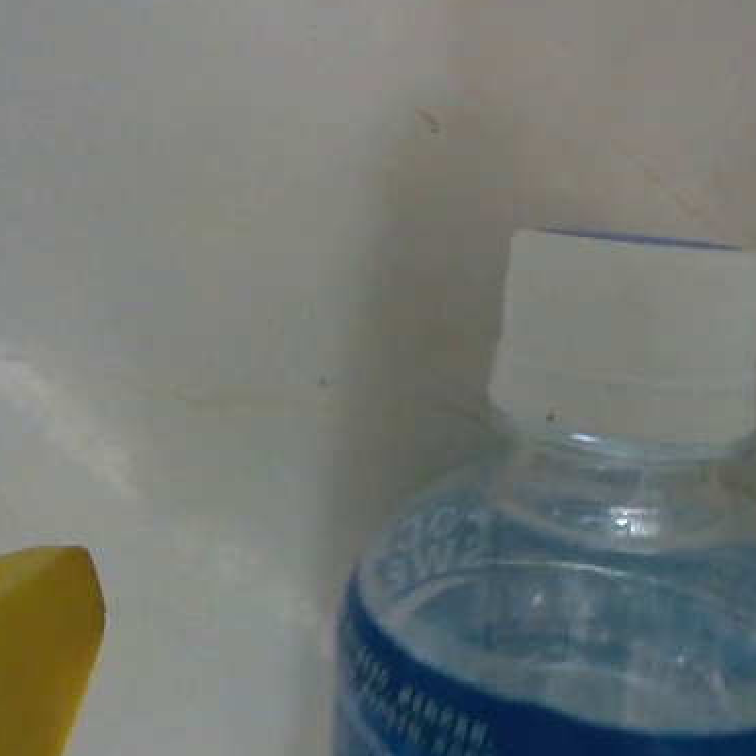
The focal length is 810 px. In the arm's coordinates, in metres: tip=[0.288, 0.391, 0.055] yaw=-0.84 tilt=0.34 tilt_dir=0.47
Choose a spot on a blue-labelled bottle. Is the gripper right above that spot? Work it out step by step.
Blue-labelled bottle: at (577, 618)
Spot straight below the gripper: (487, 589)
Error right in the image ≈ 0.008 m
Error up in the image ≈ 0.003 m
Image right, in the arm's axes = (cos(yaw), sin(yaw)) = (cos(-0.84), sin(-0.84)) = (0.667, -0.745)
Image up, in the arm's axes = (-sin(yaw), cos(yaw)) = (0.745, 0.667)
Move = error right × image right + error up × image up = 0.008 × (0.667, -0.745) + 0.003 × (0.745, 0.667) = (0.008, -0.004) m
Target = tip + move = (0.288, 0.391) + (0.008, -0.004) = (0.296, 0.387) m
Length of the move = √(0.008² + (-0.004)²) = 0.009 m
Lined up (within 0.02 m)? 0.009 < 0.02, so yes
